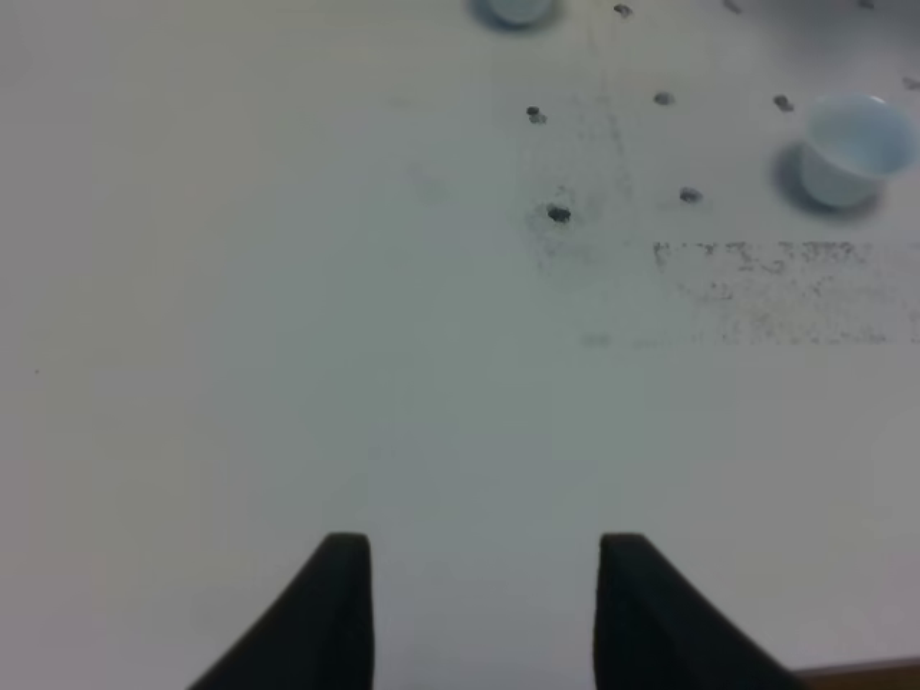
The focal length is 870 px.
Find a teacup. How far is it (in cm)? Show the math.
Position in the image: (851, 145)
Endpoints: (856, 95), (856, 206)
Span in the image = 206 - 95 = 111 px
Physical span ~ 5.1 cm
Distance = focal length * physical span / span in the image = 870 * 5.1 / 111 = 40.0 cm
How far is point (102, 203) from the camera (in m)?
0.38
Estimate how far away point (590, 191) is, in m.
0.40
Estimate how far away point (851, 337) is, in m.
0.36
